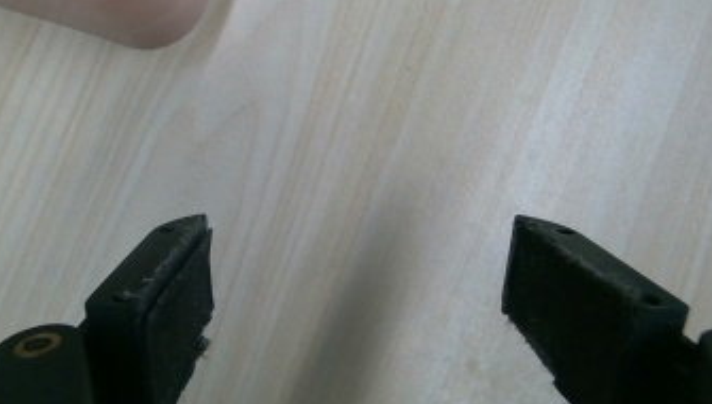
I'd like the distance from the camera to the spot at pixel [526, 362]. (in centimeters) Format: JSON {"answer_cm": 15.1}
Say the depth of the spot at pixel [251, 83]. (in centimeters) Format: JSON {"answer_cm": 15.5}
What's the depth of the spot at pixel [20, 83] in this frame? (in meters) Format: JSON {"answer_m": 0.151}
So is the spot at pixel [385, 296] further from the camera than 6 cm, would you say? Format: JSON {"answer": true}
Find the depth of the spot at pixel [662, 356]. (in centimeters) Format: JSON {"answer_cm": 7.0}
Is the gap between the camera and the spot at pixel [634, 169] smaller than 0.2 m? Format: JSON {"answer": true}
